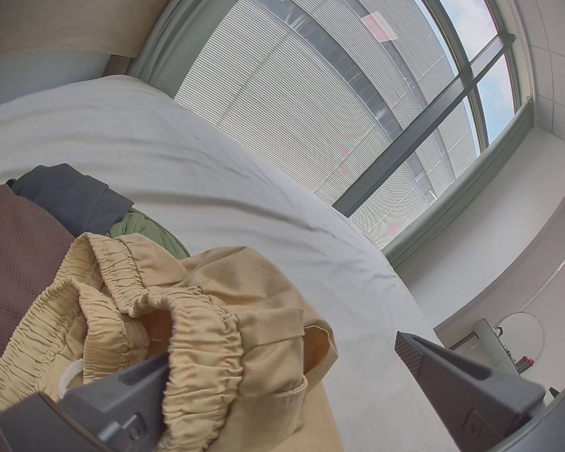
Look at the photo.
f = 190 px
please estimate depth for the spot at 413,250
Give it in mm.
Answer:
Its depth is about 1719 mm.
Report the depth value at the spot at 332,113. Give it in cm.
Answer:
Estimated at 108.7 cm.
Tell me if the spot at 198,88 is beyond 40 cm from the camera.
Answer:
Yes
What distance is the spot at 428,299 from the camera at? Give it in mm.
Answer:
Roughly 1546 mm.
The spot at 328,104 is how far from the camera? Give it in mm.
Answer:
1048 mm, roughly.
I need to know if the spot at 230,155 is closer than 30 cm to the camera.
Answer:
No
